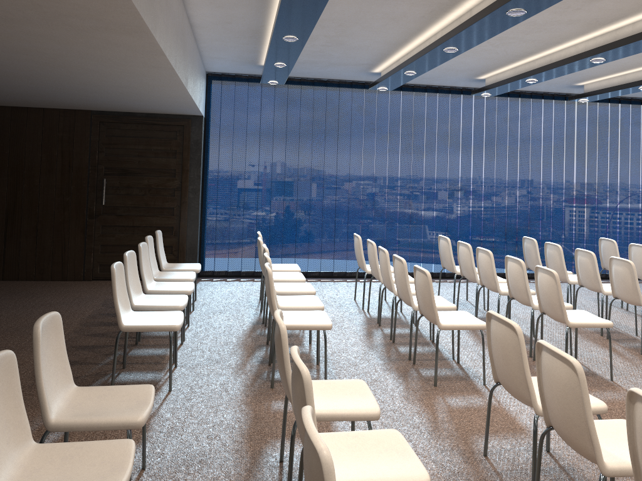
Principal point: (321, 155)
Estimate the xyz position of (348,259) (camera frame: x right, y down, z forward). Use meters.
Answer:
(0.44, 1.64, 8.67)

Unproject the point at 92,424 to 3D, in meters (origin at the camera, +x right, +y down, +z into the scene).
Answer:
(-1.05, 1.24, 2.52)

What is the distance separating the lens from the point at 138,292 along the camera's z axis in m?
5.02

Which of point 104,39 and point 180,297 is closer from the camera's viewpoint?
point 104,39

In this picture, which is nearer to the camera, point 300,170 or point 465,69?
point 465,69

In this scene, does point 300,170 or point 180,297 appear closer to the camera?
point 180,297

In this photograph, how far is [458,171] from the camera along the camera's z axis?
902 cm

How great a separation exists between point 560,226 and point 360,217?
136 inches

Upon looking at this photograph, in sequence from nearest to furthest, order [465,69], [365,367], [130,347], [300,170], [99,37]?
[99,37]
[365,367]
[130,347]
[465,69]
[300,170]

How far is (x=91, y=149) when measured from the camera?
7928mm

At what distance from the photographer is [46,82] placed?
5.47 m

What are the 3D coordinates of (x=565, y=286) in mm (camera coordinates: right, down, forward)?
(3863, 2071, 8691)

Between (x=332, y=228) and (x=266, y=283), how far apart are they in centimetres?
434

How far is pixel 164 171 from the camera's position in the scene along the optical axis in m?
8.13

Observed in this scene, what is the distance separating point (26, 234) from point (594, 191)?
29.4ft

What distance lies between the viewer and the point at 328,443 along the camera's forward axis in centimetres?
240

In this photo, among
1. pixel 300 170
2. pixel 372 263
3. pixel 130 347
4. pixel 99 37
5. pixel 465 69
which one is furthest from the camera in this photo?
pixel 300 170

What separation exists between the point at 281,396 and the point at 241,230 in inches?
180

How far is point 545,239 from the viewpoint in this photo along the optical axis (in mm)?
9193

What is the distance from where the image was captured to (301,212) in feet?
28.2

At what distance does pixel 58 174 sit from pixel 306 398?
6879mm

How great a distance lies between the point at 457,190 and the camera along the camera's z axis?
29.6 ft

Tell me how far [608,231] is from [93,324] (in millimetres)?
8124
